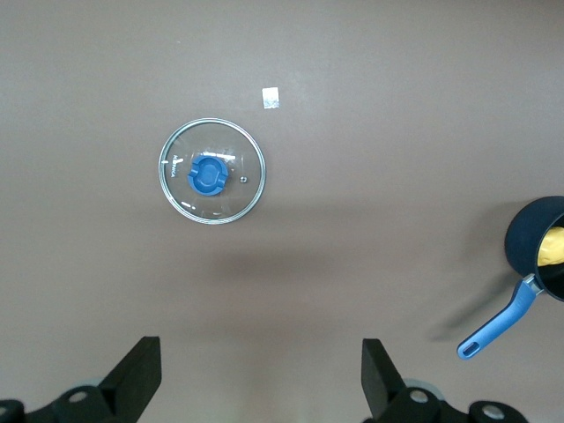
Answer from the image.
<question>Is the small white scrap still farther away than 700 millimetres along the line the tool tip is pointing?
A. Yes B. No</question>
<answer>B. No</answer>
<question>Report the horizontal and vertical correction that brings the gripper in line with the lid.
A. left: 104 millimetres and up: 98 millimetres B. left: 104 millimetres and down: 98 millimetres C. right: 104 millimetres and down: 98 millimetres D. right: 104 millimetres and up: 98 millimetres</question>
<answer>A. left: 104 millimetres and up: 98 millimetres</answer>
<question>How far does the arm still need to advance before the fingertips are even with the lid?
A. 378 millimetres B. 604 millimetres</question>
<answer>A. 378 millimetres</answer>
